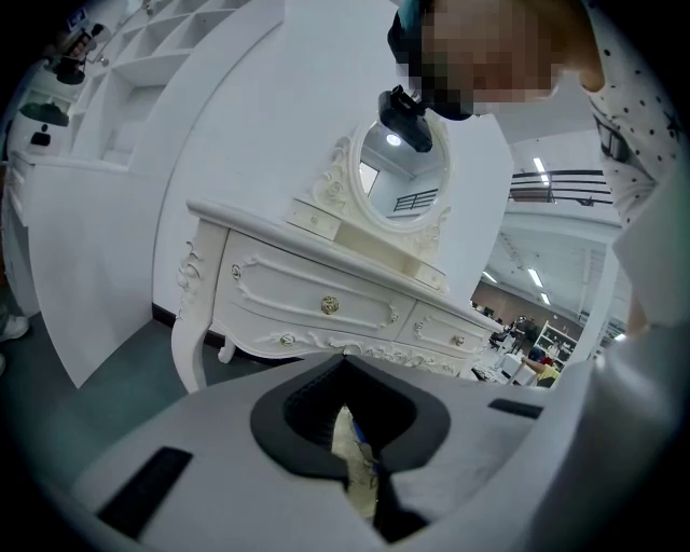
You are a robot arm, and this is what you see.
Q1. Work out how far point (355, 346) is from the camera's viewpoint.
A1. 13.6 inches.

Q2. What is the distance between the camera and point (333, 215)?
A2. 20.2 inches.

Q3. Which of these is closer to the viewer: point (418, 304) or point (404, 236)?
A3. Point (418, 304).

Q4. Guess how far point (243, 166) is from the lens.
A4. 20.8 inches.

